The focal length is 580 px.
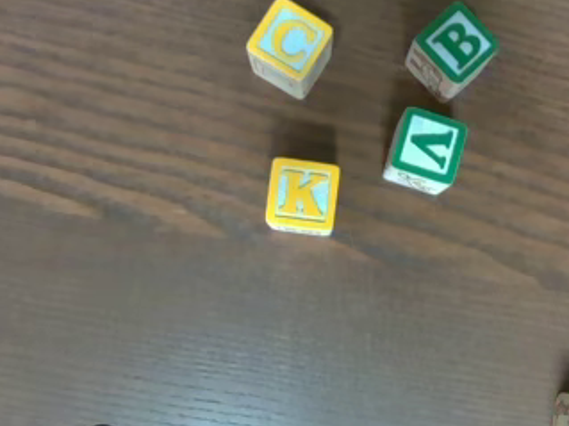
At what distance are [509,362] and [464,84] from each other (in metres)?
0.141

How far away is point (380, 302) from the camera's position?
0.931 feet

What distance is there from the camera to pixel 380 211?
11.38 inches

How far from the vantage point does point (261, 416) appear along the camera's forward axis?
0.281 m

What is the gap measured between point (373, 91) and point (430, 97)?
2.9 cm

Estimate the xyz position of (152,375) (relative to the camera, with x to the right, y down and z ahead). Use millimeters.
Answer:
(-62, 78, 286)

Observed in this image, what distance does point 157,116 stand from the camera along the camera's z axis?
300 millimetres

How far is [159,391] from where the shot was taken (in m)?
0.285

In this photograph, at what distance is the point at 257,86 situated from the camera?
299 millimetres

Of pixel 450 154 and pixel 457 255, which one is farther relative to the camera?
pixel 457 255

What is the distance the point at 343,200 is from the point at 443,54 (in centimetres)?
8.4

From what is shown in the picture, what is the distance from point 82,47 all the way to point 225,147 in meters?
0.083

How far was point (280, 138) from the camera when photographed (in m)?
0.296

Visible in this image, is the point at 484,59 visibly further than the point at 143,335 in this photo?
No

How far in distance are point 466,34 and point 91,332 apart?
0.740 ft

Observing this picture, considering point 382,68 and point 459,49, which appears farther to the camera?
point 382,68

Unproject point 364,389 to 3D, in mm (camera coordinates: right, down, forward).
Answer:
(40, 87, 279)

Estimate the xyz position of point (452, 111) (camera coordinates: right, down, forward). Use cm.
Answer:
(8.6, -5.2, 29.3)

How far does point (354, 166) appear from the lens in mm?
292

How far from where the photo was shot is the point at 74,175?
29.9cm

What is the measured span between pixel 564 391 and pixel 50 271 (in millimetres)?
261
